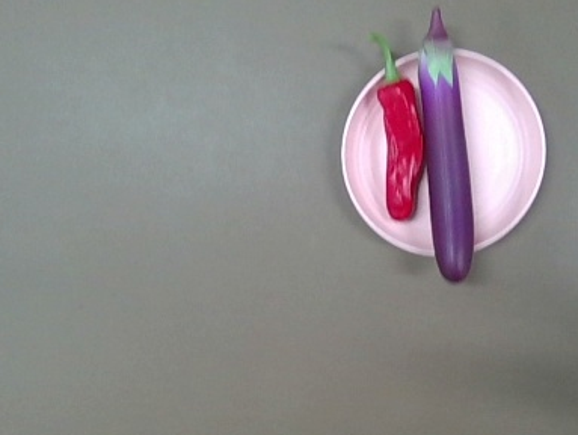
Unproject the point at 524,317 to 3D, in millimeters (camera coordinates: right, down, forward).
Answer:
(245, 104, 581)

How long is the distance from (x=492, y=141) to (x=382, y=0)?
17.8 cm

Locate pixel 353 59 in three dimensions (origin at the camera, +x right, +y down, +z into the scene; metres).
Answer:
(0.067, -0.158, 0.603)

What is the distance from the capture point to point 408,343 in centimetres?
60.2

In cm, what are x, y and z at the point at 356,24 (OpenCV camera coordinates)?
(6.9, -19.2, 60.1)

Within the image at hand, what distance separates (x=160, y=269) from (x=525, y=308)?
389mm

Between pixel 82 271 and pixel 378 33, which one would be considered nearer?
pixel 378 33

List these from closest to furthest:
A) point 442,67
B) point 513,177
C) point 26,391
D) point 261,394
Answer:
point 442,67 < point 513,177 < point 261,394 < point 26,391

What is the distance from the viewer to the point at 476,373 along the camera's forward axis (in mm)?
591

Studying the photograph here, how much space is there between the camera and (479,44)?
22.91 inches

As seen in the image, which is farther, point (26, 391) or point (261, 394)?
point (26, 391)

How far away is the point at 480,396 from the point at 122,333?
0.393 m

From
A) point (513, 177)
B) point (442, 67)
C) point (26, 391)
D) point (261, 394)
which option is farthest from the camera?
point (26, 391)

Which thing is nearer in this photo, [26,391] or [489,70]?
[489,70]

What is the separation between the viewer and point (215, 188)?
0.630 metres

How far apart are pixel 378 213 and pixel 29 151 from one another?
1.233 feet

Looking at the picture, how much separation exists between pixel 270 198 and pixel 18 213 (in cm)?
27.5

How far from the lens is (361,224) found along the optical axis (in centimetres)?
60.6

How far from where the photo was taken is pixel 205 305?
2.085 feet

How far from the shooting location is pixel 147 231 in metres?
0.643

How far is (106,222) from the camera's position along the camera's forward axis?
0.650m

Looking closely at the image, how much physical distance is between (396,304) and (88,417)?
0.366 m

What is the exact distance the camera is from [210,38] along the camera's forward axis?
0.625 m
